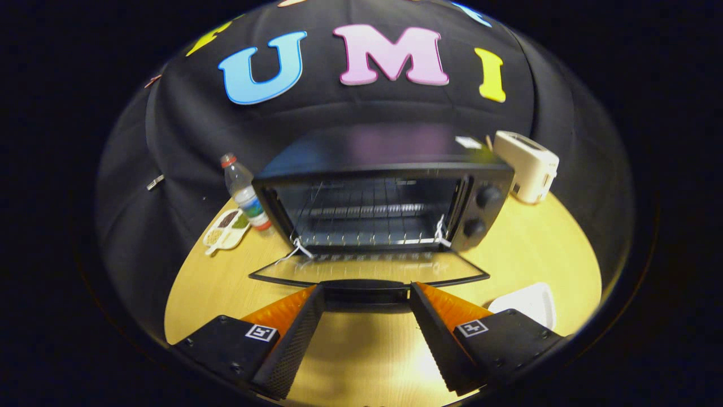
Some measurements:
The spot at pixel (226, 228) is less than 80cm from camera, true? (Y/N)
Y
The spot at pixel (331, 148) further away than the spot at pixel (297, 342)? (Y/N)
Y
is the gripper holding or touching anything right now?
it doesn't look like it's holding anything, the jaws are open with nothing between them.
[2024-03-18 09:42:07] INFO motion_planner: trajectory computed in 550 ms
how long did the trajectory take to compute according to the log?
it took 550 ms.
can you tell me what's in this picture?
a fisheye view of a gripper in front of a black toaster oven with its door open on a wooden table, with a bottle and a few white items around it and colorful letters on a dark cloth behind.
